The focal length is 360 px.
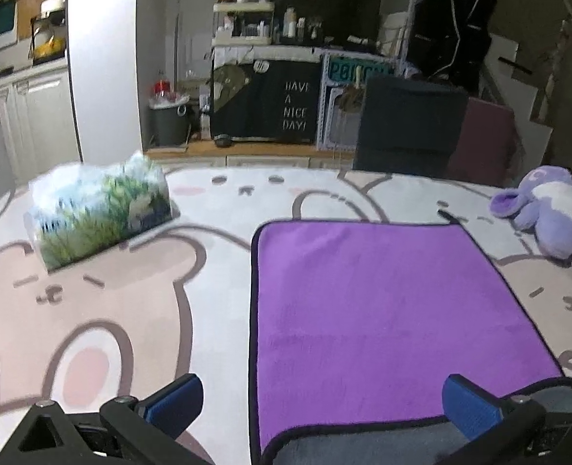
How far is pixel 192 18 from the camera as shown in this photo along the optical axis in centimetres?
200.7

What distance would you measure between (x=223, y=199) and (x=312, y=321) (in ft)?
0.834

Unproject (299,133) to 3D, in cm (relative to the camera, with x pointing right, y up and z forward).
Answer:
(7.3, 59.0, 210.6)

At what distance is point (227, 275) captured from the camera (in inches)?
14.47

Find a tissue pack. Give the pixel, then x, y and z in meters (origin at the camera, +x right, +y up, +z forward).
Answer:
(98, 215), at (-0.210, 0.026, 0.371)

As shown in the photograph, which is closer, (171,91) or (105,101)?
(105,101)

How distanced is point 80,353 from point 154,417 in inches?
9.04

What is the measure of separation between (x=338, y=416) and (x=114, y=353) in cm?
19.5

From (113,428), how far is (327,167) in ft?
6.989

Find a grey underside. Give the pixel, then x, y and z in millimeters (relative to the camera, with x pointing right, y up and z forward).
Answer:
[362, 449], at (47, -137, 198)

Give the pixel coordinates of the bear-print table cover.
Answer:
(80, 307)

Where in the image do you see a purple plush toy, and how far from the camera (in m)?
(558, 215), 0.424 m

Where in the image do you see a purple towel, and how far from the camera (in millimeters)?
(372, 307), 329 millimeters

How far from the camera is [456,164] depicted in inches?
72.81

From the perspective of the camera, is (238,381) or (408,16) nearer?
(238,381)

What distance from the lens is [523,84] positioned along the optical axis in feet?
5.860

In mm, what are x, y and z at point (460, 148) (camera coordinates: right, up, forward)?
(937, 493, 1800)

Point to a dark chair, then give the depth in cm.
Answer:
(406, 123), 115.1 cm

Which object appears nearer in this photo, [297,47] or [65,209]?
[65,209]

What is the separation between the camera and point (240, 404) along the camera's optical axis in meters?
0.244

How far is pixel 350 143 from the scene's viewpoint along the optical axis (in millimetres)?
2068

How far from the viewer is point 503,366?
27.0 cm

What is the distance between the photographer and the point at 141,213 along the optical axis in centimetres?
41.4
